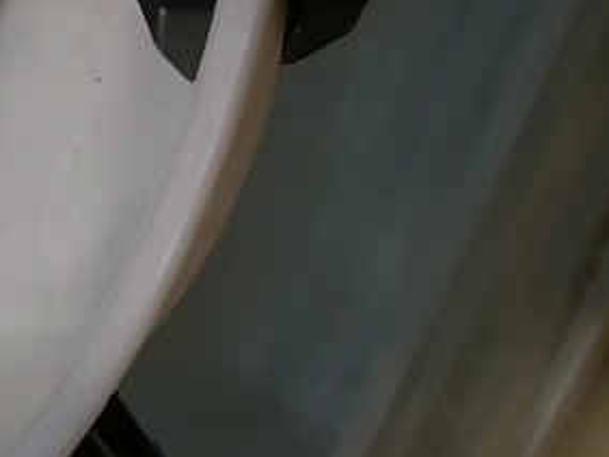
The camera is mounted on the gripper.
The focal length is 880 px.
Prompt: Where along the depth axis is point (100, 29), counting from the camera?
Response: approximately 11.7 cm

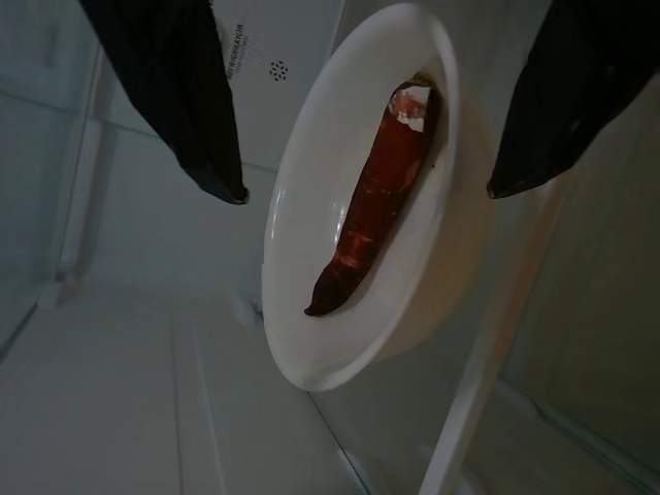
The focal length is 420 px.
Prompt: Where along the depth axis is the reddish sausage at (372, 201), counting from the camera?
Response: approximately 19.2 cm

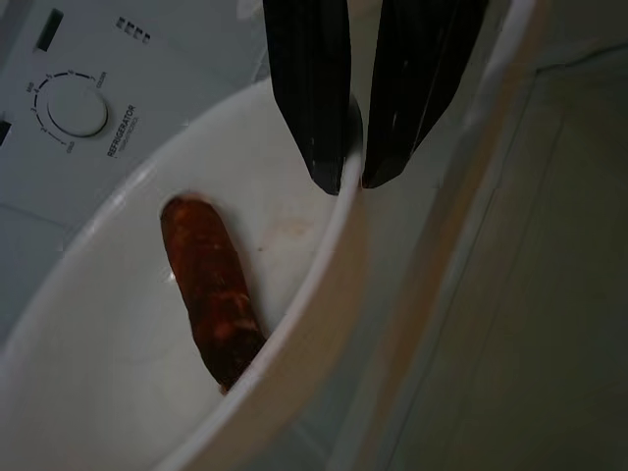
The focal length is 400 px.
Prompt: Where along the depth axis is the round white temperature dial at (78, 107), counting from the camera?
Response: approximately 28.4 cm

